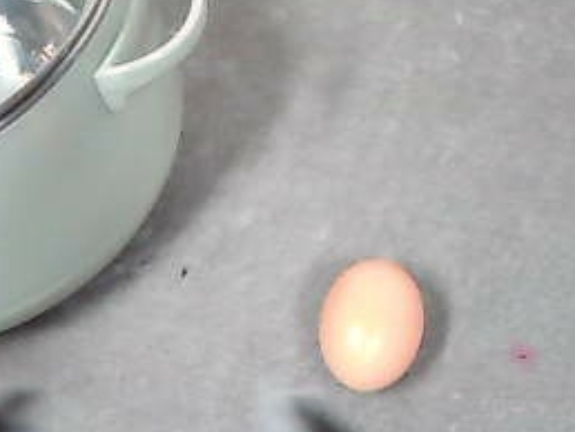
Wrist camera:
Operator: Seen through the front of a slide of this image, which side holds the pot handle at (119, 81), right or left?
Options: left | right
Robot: left
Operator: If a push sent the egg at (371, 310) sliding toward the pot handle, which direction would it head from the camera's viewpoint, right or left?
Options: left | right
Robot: left
